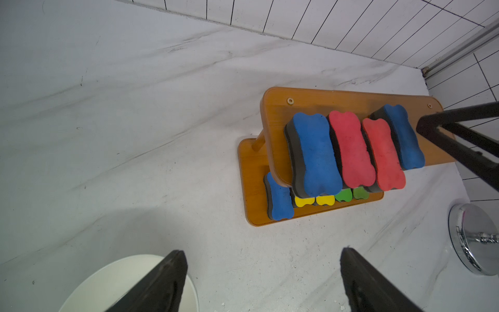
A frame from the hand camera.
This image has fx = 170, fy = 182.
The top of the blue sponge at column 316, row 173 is 164 mm above the counter.
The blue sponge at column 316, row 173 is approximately 37 mm in width.
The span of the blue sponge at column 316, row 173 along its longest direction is 67 mm.
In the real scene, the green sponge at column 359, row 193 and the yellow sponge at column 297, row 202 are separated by 128 mm, point to point.
